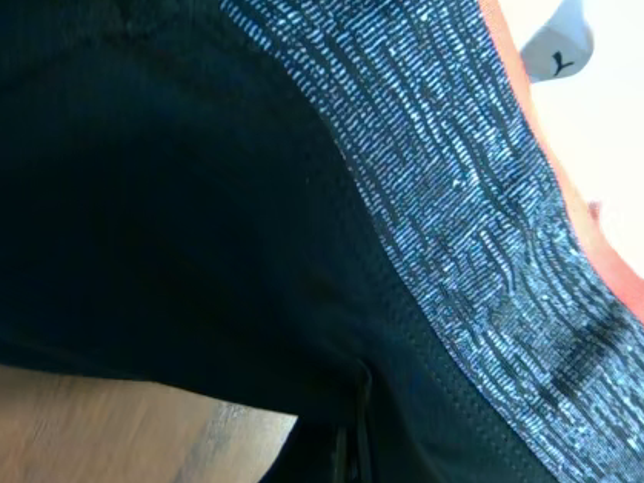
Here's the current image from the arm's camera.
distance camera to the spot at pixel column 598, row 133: 5 inches
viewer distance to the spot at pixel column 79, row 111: 4 inches
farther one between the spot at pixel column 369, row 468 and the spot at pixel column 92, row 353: The spot at pixel column 92, row 353
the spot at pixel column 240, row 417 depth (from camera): 5 inches
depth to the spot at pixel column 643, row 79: 4 inches
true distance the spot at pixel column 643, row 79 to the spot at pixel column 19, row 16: 6 inches
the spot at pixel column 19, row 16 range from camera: 4 inches
